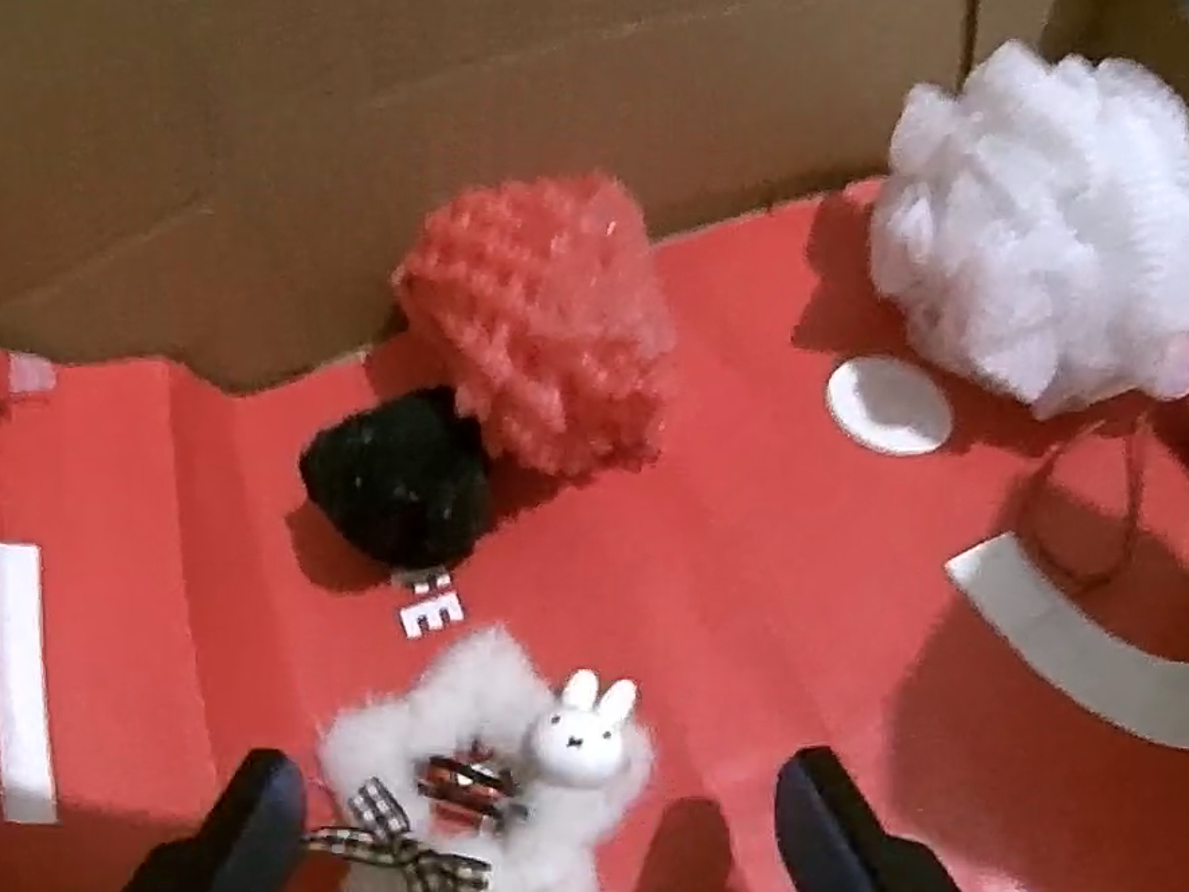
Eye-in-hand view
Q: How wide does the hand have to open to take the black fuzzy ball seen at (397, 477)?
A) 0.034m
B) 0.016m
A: A) 0.034m
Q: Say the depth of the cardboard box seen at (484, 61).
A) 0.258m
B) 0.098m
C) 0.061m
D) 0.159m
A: D) 0.159m
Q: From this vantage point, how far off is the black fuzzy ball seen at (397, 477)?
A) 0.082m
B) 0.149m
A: B) 0.149m
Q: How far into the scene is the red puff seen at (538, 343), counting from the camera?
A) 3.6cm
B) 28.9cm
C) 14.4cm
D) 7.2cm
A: C) 14.4cm
